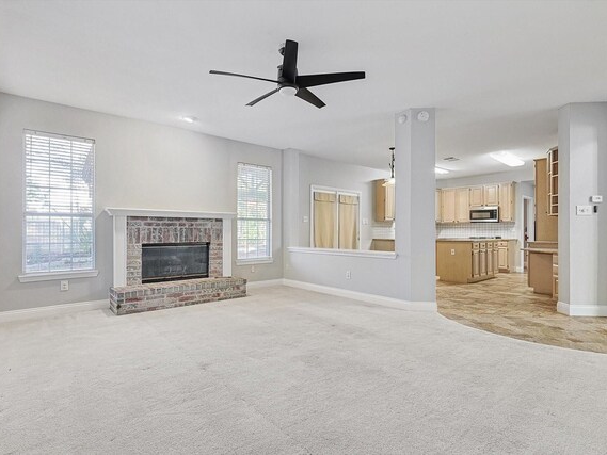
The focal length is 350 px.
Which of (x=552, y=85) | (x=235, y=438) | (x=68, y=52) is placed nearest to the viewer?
(x=235, y=438)

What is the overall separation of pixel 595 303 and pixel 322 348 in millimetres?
3836

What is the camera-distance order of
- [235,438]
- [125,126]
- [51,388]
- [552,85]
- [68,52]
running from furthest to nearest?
[125,126] > [552,85] > [68,52] > [51,388] > [235,438]

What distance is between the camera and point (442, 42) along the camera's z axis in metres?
3.06

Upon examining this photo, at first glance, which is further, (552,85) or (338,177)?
(338,177)

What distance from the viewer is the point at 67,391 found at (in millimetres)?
2389

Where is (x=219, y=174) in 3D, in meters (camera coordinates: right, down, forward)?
(-1.49, -0.94, 6.20)

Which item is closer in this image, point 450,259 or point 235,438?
point 235,438

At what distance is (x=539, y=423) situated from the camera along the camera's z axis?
2009 mm

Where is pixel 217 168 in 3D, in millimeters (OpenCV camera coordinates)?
(-1517, -1029, 6176)

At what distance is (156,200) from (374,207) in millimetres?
5879

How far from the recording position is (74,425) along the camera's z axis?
198 cm

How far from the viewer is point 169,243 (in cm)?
544

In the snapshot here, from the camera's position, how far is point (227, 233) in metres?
6.05

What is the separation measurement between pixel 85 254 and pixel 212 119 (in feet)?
8.49

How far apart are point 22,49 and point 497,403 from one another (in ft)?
15.7

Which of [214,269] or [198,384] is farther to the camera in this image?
[214,269]

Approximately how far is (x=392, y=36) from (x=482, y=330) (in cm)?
313

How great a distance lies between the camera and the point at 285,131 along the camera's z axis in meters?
5.86

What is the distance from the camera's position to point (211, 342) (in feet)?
11.3

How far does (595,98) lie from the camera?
436cm

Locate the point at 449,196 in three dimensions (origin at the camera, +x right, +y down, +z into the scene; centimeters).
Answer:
(413, -88, 1000)

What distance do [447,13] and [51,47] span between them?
3395 millimetres
